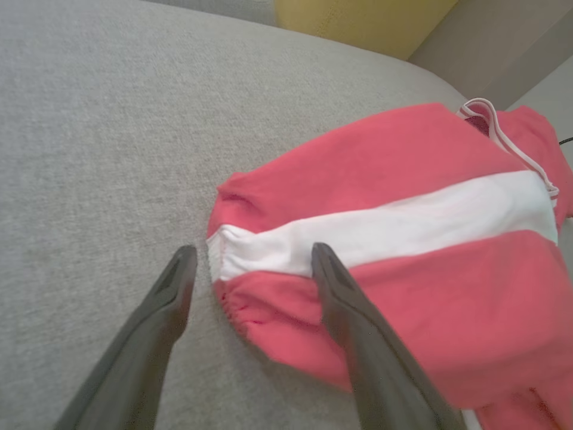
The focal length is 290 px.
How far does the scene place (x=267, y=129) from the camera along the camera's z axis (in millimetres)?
202

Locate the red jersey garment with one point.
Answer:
(426,298)

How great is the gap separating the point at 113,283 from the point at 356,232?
0.095 meters

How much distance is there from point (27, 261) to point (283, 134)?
164 millimetres

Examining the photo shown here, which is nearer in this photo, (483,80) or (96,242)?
(96,242)

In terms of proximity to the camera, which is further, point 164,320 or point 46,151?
point 46,151

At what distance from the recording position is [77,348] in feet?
0.287

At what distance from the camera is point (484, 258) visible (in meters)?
0.117

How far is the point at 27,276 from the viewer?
9.0 cm

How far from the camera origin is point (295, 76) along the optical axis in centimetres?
26.8

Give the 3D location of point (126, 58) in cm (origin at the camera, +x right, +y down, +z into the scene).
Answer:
(-10.1, -10.0, 17.6)

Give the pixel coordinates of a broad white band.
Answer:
(396,226)

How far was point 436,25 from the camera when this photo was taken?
0.653 meters

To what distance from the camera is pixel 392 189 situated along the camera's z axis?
12.9 cm

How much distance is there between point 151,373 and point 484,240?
0.125 meters

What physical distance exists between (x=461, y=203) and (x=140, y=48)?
0.695 ft

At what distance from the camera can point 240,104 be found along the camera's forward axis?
8.01 inches

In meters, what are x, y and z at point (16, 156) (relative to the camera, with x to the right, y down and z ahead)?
(-0.113, -0.025, 0.109)
